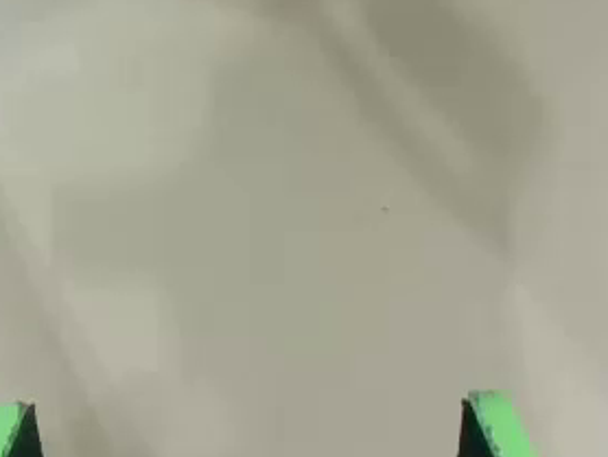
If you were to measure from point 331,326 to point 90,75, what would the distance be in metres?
0.124

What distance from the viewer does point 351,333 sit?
10.29 inches

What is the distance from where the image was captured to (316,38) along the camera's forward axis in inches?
10.75

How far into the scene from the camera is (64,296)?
267 millimetres

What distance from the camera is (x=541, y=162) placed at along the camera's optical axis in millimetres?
264

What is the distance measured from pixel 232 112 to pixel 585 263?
0.436 feet

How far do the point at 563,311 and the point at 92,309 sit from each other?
16.1cm

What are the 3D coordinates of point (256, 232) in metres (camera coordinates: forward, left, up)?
(0.266, 0.016, -0.002)

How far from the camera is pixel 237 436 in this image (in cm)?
26.0

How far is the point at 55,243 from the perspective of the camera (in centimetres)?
26.9

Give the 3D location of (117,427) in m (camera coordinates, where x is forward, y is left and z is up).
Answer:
(0.262, 0.064, -0.069)

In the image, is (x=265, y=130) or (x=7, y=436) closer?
(x=7, y=436)

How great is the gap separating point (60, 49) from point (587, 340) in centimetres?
21.6

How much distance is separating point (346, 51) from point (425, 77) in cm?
2.9

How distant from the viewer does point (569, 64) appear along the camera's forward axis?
0.877 feet

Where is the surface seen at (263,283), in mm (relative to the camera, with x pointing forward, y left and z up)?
(265, 13, -18)

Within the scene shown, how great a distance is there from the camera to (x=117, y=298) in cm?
26.6

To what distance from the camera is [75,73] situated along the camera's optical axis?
0.905 feet

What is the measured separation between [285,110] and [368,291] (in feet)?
0.225

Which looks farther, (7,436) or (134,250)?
(134,250)
